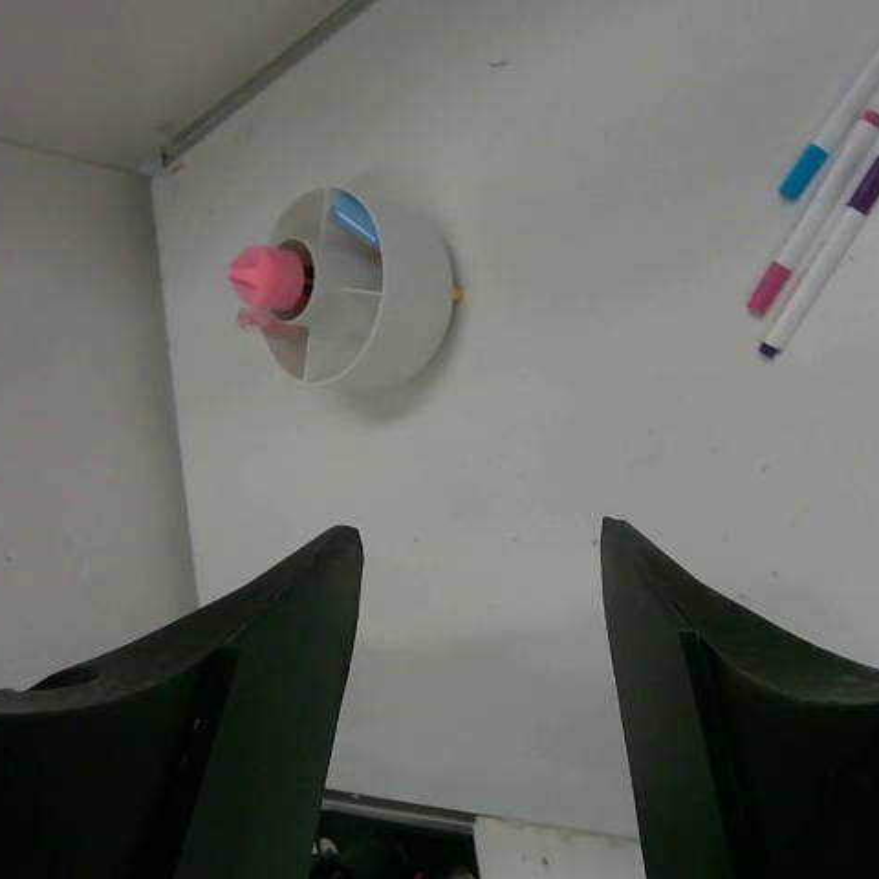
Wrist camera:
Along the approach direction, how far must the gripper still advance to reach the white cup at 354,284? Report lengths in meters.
0.35
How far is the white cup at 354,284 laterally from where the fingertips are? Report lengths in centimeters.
10 to the left
